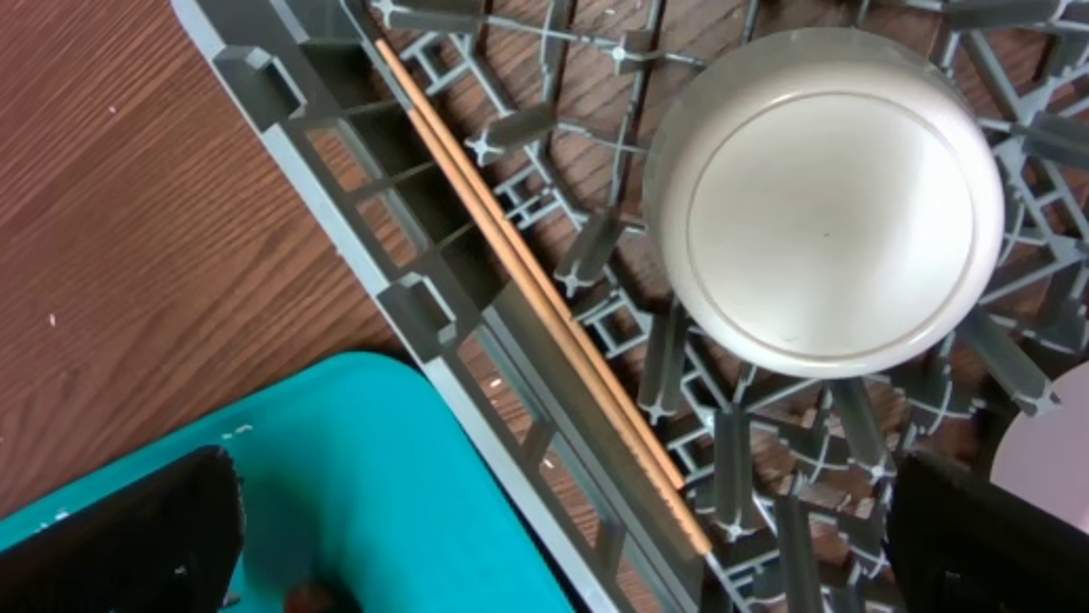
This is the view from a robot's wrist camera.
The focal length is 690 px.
Which direction, left or right, would you tug the white bowl located at (824, 196) to get it farther from the middle of the image? -> right
If someone accidentally deleted half the image and the white bowl located at (824, 196) survived, which half went, left or right? -> left
